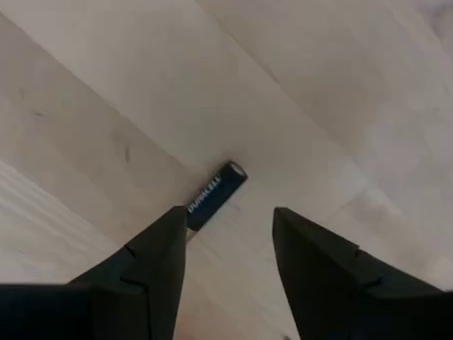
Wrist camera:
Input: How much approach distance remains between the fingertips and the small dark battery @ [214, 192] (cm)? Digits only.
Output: 2.0
